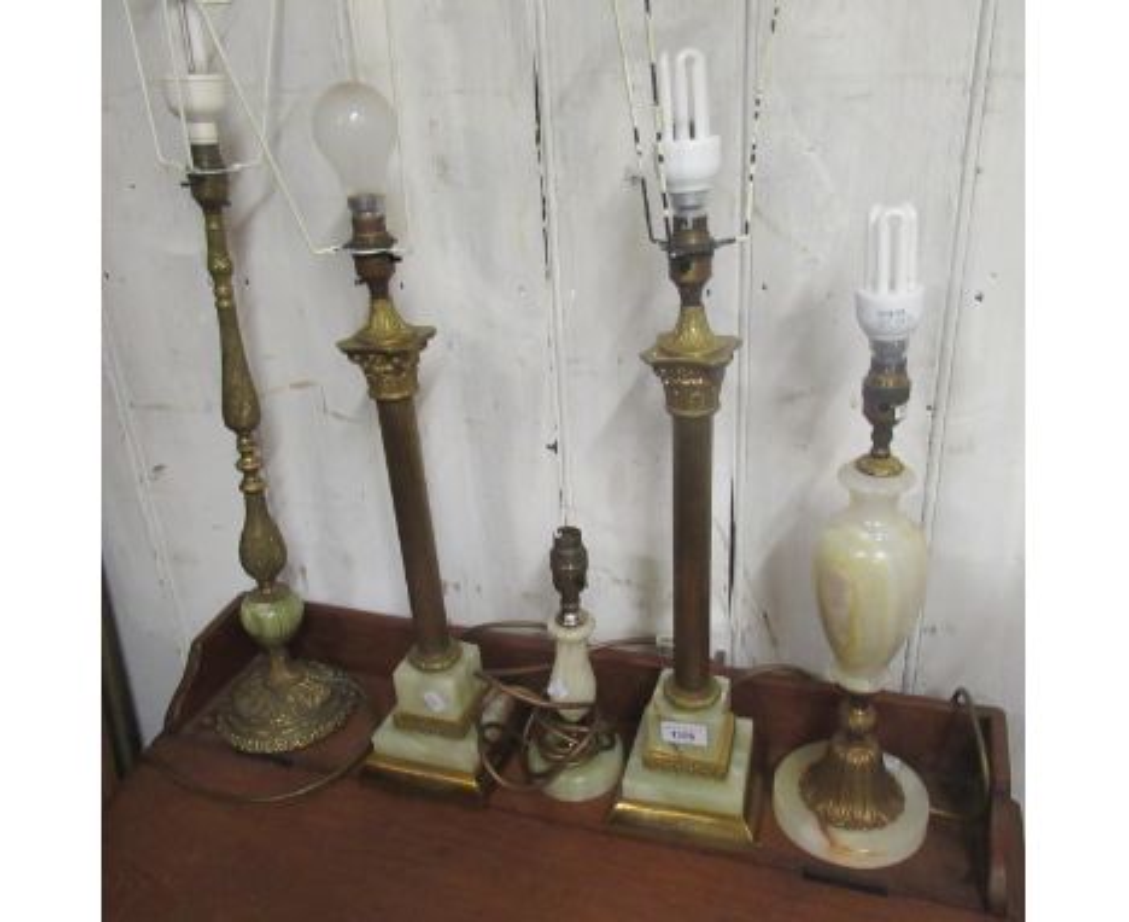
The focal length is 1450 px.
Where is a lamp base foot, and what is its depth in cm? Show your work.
Pixel: (688, 785)
Opposite edges: (621, 790), (749, 780)
Span in pixels = sqrt((749 - 621)**2 + (790 - 780)**2) = 128 px
Actual span ~ 9.4 cm
Depth = focal length * actual span / span in pixels = 1450 * 9.4 / 128 = 106.5 cm
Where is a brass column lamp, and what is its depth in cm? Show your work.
Pixel: (691, 375)
Opposite edges: (691, 49), (698, 838)
Span in pixels = sqrt((698 - 691)**2 + (838 - 49)**2) = 789 px
Actual span ~ 56.9 cm
Depth = focal length * actual span / span in pixels = 1450 * 56.9 / 789 = 104.6 cm
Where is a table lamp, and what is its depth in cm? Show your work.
Pixel: (392, 384)
Opposite edges: (353, 80), (445, 785)
Span in pixels = sqrt((445 - 353)**2 + (785 - 80)**2) = 711 px
Actual span ~ 53.4 cm
Depth = focal length * actual span / span in pixels = 1450 * 53.4 / 711 = 108.9 cm
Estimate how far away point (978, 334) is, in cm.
102.4
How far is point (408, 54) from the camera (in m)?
1.063
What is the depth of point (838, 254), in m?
1.029
